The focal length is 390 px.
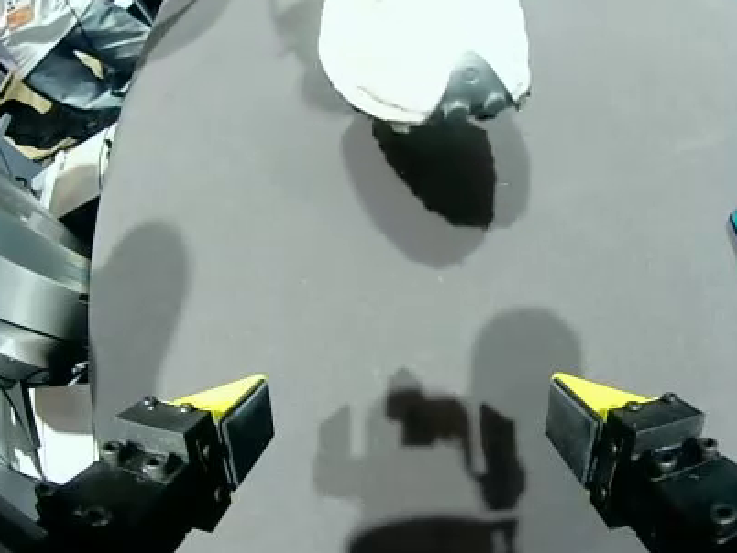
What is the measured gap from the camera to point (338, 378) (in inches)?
10.35

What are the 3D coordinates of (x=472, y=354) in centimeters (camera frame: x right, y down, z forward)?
(6.7, 5.2, 24.8)

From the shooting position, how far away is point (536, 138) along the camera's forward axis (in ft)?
0.924

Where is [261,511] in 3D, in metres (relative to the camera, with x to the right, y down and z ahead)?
(-0.083, 0.176, 0.244)

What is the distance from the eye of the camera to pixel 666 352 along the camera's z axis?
21.2 cm

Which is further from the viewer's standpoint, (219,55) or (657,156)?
(219,55)

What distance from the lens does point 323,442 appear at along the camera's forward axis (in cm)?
25.2

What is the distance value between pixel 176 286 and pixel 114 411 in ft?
0.461

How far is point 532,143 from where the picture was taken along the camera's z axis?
0.922 ft

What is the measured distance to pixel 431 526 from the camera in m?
0.219

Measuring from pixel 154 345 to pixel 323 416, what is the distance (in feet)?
0.548

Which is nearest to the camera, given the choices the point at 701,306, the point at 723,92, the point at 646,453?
the point at 646,453

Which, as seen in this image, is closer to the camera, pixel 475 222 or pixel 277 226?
pixel 475 222

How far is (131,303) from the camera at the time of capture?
323 millimetres

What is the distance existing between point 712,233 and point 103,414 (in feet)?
1.859

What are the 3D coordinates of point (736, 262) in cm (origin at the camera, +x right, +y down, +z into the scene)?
(29.6, -0.3, 21.0)

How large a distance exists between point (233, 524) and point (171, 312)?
0.184 meters

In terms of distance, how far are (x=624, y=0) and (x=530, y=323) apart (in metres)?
0.425

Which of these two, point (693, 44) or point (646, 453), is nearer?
point (646, 453)

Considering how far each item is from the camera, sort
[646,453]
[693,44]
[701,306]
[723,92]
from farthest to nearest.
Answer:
[693,44] → [723,92] → [701,306] → [646,453]

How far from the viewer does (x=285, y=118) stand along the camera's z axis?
34.4 cm

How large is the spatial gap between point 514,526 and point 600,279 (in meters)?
0.183

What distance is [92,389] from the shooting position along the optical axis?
1.009ft
